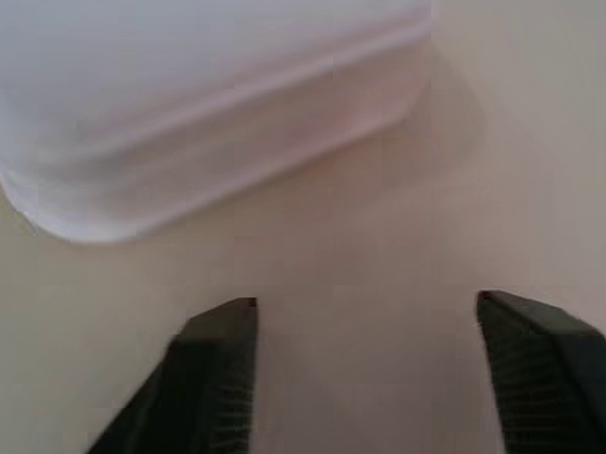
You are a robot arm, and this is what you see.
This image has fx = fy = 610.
Measure the surface at (401, 109) to the surface at (391, 169), straight line. (in mm) Roughly is fine. 14 millimeters
Please tell me whether the surface at (135, 416) or the surface at (131, 252) is farther from the camera. The surface at (131, 252)
camera to the surface at (342, 45) longer than camera to the surface at (401, 109)? No
From the camera's viewpoint, is the surface at (263, 333) closer in than the surface at (391, 169)? Yes
